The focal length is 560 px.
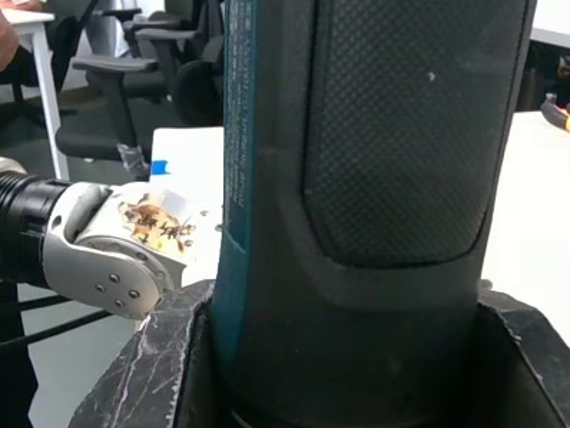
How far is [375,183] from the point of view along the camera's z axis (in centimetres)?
6.2

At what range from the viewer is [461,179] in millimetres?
64

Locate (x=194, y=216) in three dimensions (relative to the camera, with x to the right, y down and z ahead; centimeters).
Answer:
(-4.0, 0.1, 25.0)

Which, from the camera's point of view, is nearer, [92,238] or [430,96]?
[430,96]

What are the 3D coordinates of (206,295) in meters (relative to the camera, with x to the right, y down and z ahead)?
(-0.012, 0.012, 0.086)

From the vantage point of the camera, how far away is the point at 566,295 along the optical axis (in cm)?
34.9

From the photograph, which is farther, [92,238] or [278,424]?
[92,238]

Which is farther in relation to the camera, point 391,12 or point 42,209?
point 42,209

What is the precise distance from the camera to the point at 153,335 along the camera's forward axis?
7.4cm

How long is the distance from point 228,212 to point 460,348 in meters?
0.04

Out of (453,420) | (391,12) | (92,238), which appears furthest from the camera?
(92,238)

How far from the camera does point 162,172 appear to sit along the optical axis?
562 millimetres

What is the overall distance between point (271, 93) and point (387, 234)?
0.02 meters

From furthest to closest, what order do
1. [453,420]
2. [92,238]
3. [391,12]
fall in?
[92,238] → [453,420] → [391,12]

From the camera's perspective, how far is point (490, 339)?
7.5 centimetres

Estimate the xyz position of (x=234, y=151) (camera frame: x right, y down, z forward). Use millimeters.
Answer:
(-6, -8, 69)

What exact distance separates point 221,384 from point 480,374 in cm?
3.6

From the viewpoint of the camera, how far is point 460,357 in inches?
2.97

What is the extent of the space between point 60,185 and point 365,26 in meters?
0.23

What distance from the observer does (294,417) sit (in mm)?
72

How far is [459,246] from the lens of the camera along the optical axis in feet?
0.22

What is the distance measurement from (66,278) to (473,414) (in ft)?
0.68
